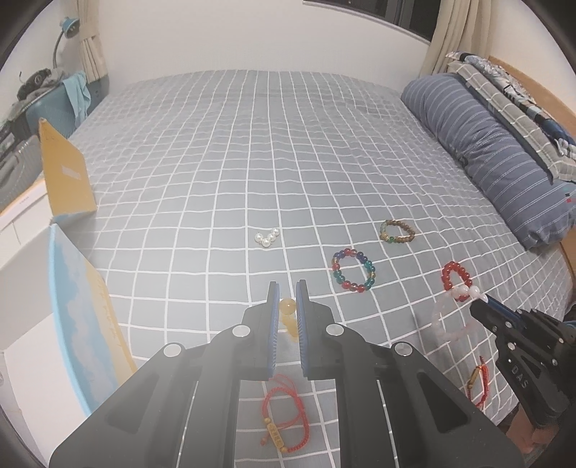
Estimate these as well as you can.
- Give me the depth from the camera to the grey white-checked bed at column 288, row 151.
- 45.8 cm
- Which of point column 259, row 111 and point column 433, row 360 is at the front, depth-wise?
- Point column 433, row 360
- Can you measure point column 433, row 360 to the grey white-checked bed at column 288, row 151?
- 46.3 cm
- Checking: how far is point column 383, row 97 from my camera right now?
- 78.6 cm
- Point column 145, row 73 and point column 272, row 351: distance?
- 121.6 cm
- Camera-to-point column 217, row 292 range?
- 23.7 cm
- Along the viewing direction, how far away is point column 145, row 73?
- 67.8 cm
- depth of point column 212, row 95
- 63.9 cm
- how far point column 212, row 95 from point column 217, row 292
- 71.5 cm
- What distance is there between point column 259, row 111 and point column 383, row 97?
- 60.8 cm
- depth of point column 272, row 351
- 7.1 cm
